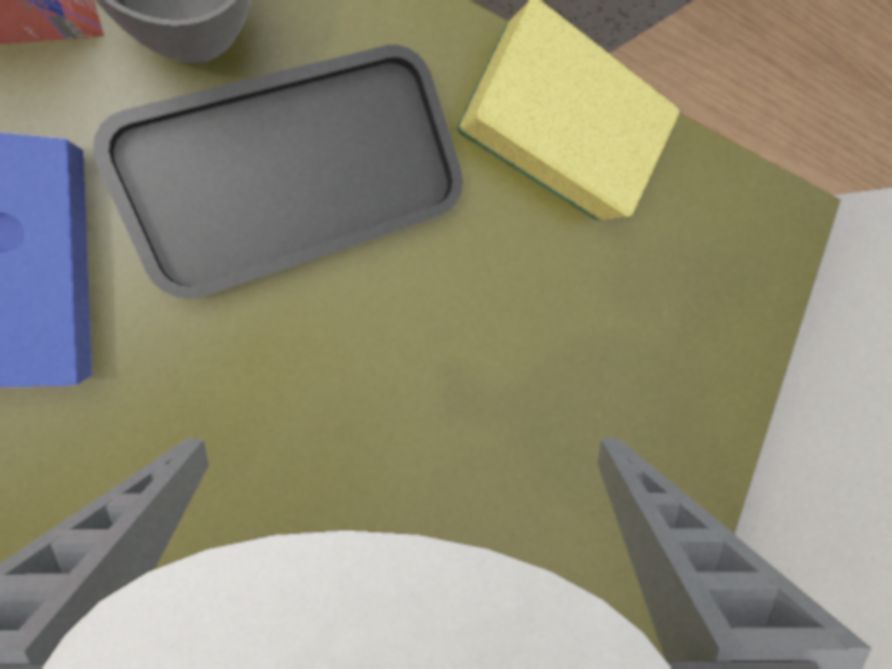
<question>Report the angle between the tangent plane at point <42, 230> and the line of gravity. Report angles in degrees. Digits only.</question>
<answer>90</answer>
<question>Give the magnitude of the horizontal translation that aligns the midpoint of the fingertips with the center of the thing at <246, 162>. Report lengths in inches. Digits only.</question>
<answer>4</answer>
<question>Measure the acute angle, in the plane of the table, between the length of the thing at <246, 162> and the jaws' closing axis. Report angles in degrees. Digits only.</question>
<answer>19</answer>
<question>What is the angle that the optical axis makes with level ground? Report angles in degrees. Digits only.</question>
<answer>70</answer>
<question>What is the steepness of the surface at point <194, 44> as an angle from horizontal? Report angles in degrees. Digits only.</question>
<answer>85</answer>
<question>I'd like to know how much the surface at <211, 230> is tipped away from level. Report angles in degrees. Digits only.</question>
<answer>0</answer>
